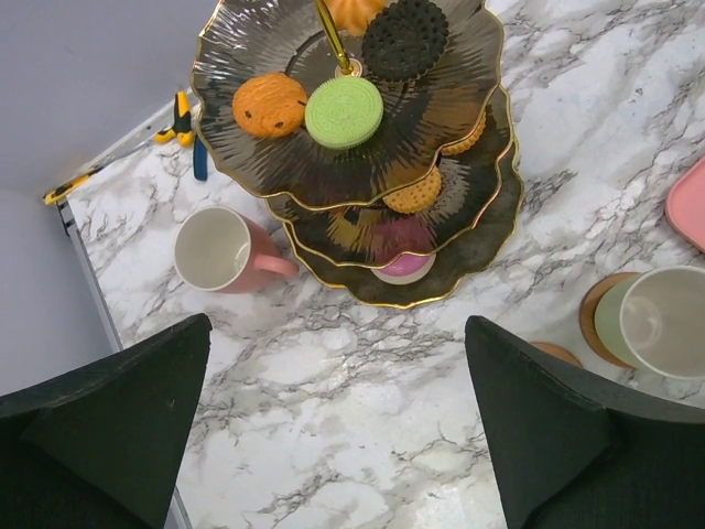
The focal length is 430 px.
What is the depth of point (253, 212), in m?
0.516
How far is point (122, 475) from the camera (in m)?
0.094
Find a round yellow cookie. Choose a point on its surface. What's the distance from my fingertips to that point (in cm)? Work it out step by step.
Where the fingertips would meet: pixel (336, 324), depth: about 14.9 cm
Round yellow cookie: pixel (412, 198), depth: about 33.2 cm
Ahead = object depth - fingertip depth = 33.2 - 14.9 = 18.3 cm
Right of the fingertips: about 5.0 cm
Down from the fingertips: about -7.3 cm
Distance = sqrt(ahead^2 + right^2 + down^2) = sqrt(18.3^2 + 5.0^2 + (-7.3)^2) = 20.3 cm
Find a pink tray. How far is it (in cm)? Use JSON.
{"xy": [686, 195], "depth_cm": 40.6}
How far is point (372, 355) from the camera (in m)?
0.460
